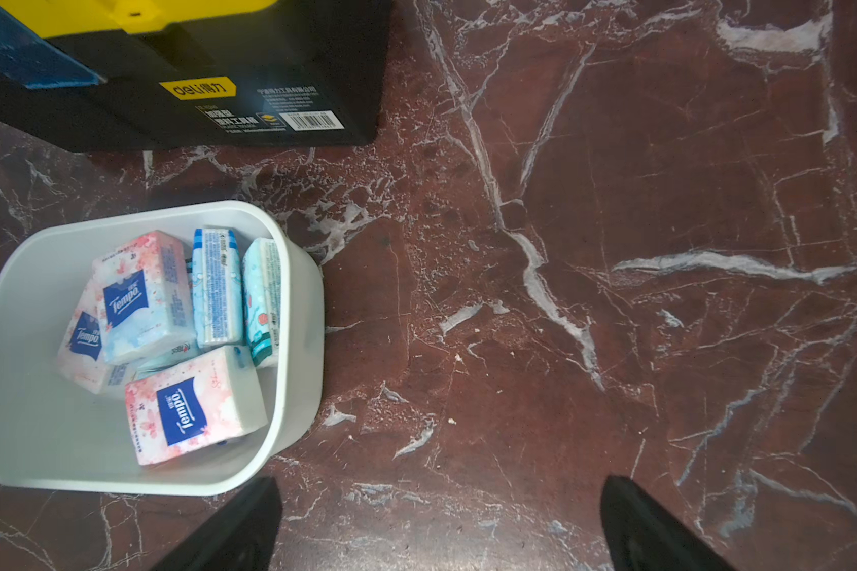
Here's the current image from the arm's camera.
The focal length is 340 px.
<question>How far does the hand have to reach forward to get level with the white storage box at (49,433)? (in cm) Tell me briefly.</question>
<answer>Approximately 12.5 centimeters.</answer>
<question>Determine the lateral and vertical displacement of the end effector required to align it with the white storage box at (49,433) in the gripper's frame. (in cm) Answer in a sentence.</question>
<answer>To line the gripper up with the white storage box at (49,433) in its own frame, it should move 29.8 centimeters left and 11.5 centimeters down.</answer>
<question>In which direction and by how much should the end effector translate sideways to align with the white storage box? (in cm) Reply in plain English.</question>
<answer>29.8 centimeters left to line up with the white storage box.</answer>
